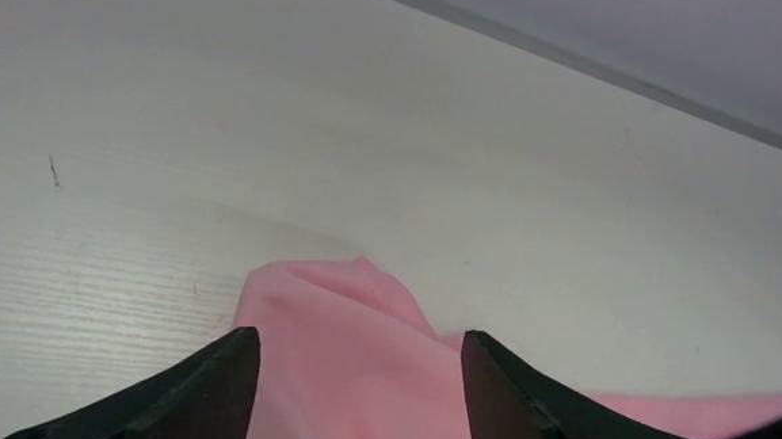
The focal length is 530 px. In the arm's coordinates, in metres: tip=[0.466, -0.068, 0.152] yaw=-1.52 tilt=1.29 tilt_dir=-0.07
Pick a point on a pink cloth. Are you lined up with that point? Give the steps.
Pink cloth: pixel (344, 408)
Where the gripper would land if it went straight down: (268, 405)
Offset right in the image: about 0.040 m
Offset up in the image: about 0.001 m
Image right, in the arm's axes = (cos(yaw), sin(yaw)) = (cos(-1.52), sin(-1.52)) = (0.051, -0.999)
Image up, in the arm's axes = (-sin(yaw), cos(yaw)) = (0.999, 0.051)
Move = offset right * image right + offset up * image up = 0.040 * (0.051, -0.999) + 0.001 * (0.999, 0.051) = (0.003, -0.040) m
Goal = tip + move = (0.466, -0.068) + (0.003, -0.040) = (0.469, -0.108) m
Distance to move = sqrt(0.003^2 + (-0.040)^2) = 0.040 m
Lined up (within 0.02 m)? 0.040 >= 0.02, so no
